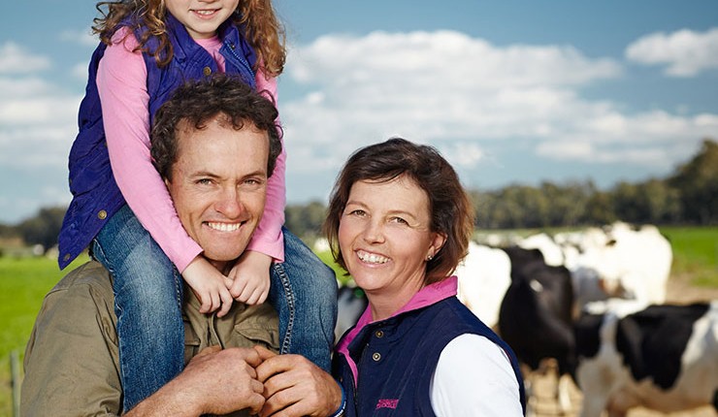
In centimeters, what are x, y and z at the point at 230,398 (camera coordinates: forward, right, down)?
(228, -37, 54)

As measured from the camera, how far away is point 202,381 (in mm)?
2254

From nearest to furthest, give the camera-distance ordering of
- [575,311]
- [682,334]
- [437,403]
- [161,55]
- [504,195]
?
1. [437,403]
2. [161,55]
3. [682,334]
4. [575,311]
5. [504,195]

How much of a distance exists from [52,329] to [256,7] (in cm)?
144

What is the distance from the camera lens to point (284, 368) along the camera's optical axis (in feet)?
8.03

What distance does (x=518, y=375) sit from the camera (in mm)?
2369

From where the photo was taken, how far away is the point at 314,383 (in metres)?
2.46

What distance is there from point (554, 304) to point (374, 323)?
8743mm

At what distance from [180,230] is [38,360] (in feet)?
1.82

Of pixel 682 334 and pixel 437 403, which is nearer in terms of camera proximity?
pixel 437 403

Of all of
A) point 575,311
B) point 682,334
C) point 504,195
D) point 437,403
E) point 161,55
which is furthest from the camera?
point 504,195

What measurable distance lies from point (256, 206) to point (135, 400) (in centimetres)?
68

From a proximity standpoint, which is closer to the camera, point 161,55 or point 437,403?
point 437,403

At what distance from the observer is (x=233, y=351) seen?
2371mm

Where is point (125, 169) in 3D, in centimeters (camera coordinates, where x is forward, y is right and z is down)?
(253, -74, -12)

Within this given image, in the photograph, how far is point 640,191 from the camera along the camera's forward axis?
62469 mm

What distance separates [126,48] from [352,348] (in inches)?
49.2

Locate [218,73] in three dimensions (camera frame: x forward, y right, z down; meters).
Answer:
(2.64, -0.46, -0.45)

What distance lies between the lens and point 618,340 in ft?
27.8

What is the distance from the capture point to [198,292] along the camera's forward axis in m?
2.49

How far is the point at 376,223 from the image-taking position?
2.60 metres

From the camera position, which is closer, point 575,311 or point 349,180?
point 349,180

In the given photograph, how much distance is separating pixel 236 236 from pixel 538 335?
8548 mm
